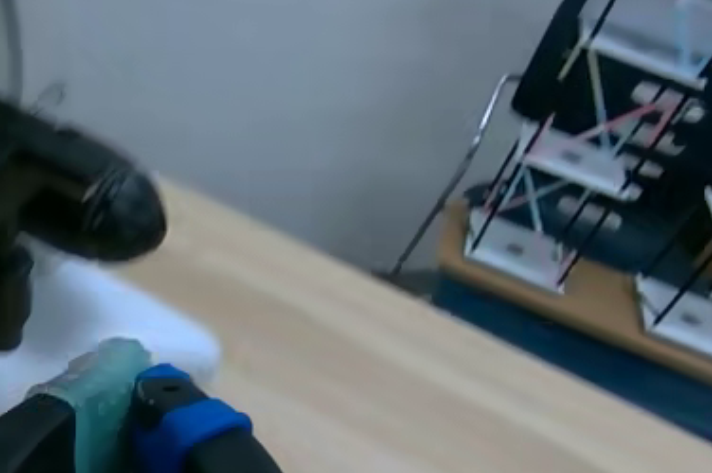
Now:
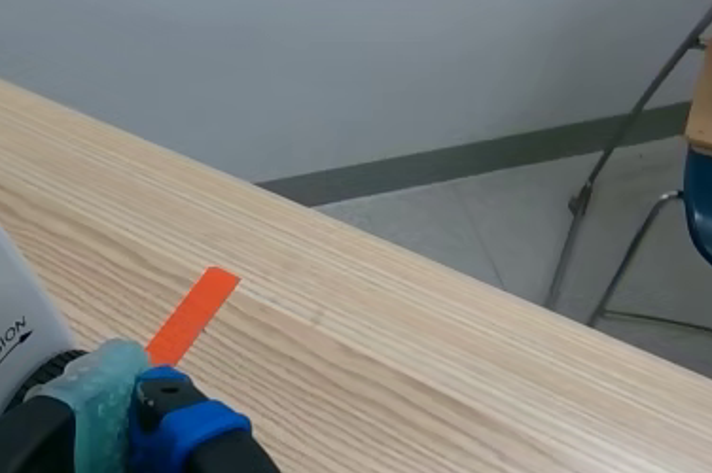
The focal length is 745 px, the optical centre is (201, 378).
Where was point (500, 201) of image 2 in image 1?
hidden
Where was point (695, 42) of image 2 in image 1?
[441, 210]
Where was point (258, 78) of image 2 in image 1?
hidden
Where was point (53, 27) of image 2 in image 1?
out of view
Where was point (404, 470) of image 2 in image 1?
[259, 347]
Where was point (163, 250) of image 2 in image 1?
hidden
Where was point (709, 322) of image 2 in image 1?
hidden
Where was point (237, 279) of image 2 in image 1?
hidden
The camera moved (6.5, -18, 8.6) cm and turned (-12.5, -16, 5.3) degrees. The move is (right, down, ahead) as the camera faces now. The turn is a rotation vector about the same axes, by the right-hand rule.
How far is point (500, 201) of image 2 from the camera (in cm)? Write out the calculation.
In image 1: hidden, so can't triangulate
Depth by eye ≈ 147.2 cm
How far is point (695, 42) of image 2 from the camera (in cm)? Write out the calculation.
In image 1: (441, 210)
Lens distortion: too large to triangulate
Depth by eye ≈ 106.2 cm
